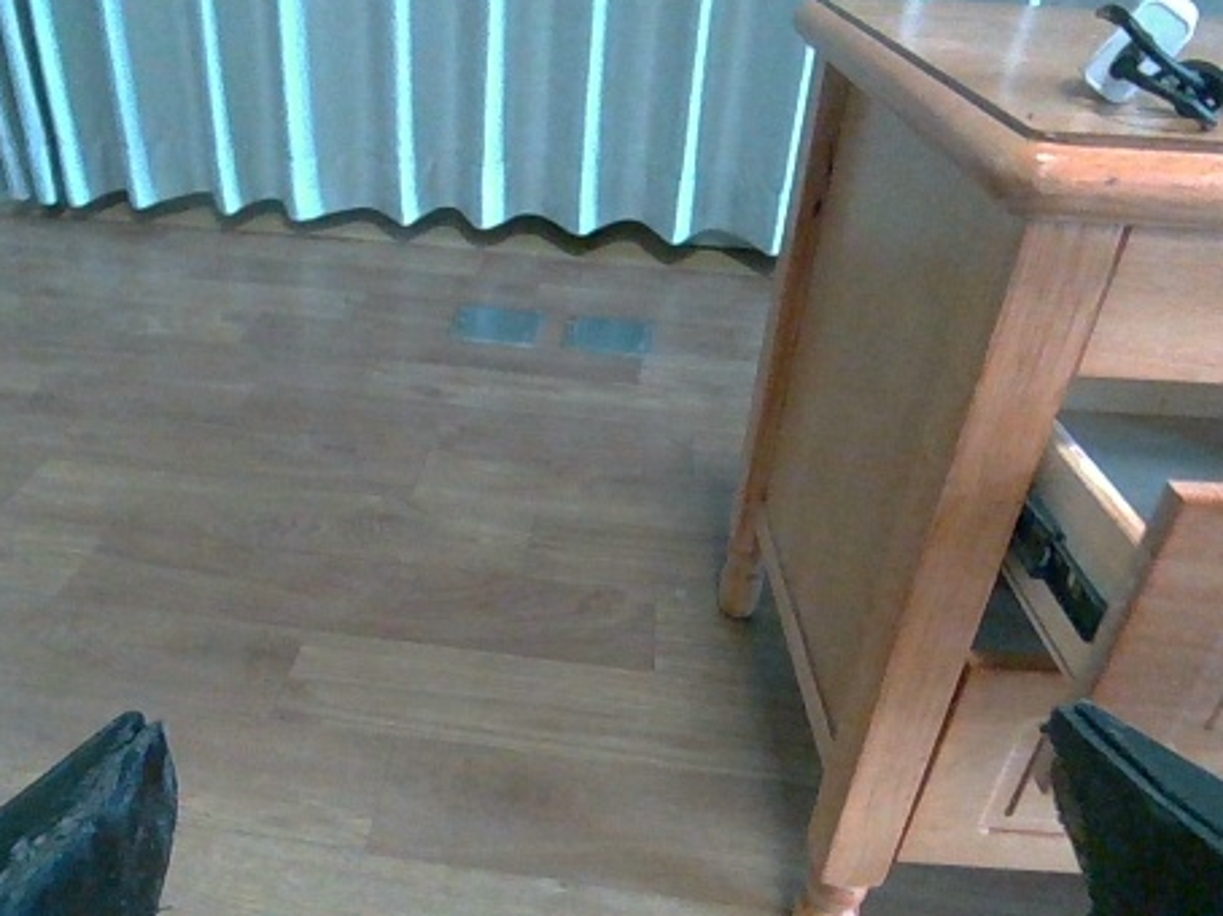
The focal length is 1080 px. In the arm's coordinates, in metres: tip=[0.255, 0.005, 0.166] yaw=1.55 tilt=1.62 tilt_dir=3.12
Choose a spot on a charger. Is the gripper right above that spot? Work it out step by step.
Charger: pixel (1159, 47)
Going straight down, the gripper lands: below the picture
Gap right in the picture ~ 0.246 m
Gap up in the picture ~ 0.364 m
Picture right, in the arm's axes = (cos(yaw), sin(yaw)) = (cos(1.55), sin(1.55)) = (0.021, 1.000)
Picture up, in the arm's axes = (-sin(yaw), cos(yaw)) = (-1.000, 0.021)
Move = gap right * picture right + gap up * picture up = 0.246 * (0.021, 1.000) + 0.364 * (-1.000, 0.021) = (-0.359, 0.254) m
Target = tip + move = (0.255, 0.005) + (-0.359, 0.254) = (-0.104, 0.259) m
Length of the move = sqrt((-0.359)**2 + 0.254**2) = 0.440 m
Lined up (within 0.02 m)? 0.440 >= 0.02, so no
